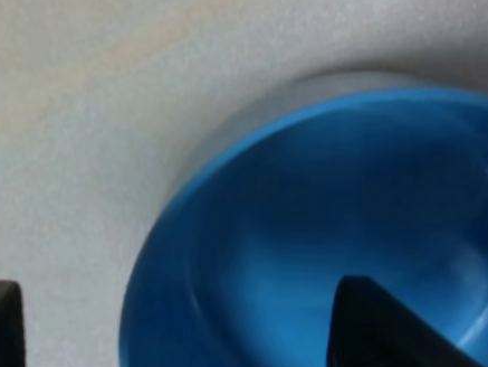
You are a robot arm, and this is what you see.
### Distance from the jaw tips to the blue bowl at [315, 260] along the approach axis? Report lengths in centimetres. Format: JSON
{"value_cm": 6.2}

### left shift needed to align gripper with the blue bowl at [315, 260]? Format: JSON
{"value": false}

